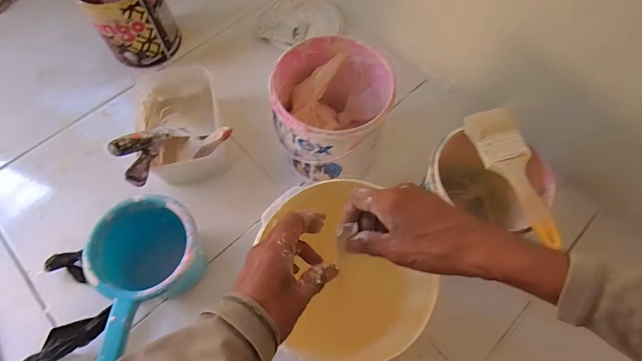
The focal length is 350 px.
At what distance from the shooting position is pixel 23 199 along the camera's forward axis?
0.621m

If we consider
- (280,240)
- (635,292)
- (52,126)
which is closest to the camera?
(635,292)

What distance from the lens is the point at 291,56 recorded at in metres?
0.543

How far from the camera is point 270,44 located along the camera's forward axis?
30.67 inches

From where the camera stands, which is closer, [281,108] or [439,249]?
[439,249]

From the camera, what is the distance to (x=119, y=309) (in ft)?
1.418

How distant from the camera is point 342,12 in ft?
2.692

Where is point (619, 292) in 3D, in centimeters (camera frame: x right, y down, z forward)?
(18.2, 6.8, 21.1)

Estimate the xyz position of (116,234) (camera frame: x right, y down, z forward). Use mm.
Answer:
(-292, 78, 497)

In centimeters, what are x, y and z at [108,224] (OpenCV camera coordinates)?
(-29.9, 6.1, 48.8)

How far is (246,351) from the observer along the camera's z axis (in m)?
0.242

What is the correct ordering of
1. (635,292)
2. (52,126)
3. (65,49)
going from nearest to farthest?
(635,292), (52,126), (65,49)

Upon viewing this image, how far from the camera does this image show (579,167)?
0.771 metres

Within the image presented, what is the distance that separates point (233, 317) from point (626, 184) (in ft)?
2.576

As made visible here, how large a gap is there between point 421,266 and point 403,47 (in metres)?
0.617

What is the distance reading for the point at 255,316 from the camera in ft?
0.840

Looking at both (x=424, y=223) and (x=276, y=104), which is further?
(x=276, y=104)

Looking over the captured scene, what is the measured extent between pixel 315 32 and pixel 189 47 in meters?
0.286

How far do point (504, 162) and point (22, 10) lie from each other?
1.083 metres

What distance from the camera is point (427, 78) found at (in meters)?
0.760

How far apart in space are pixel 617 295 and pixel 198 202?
0.639 m

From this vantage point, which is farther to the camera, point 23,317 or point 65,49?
point 65,49

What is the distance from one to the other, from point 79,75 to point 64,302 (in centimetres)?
49.0
